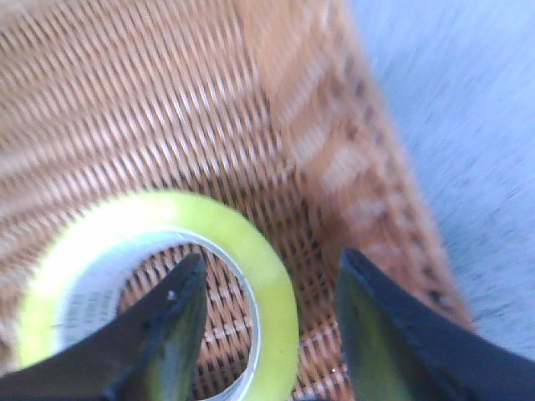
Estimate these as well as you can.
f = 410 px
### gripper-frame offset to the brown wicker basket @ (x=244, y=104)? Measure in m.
0.011 to the left, then 0.033 up, then 0.135 forward

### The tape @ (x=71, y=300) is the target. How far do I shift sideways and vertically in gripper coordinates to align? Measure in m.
0.079 to the left, then 0.032 down

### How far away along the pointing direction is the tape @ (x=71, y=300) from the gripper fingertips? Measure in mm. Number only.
46

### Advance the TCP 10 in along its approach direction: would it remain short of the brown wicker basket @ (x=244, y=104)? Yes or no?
no

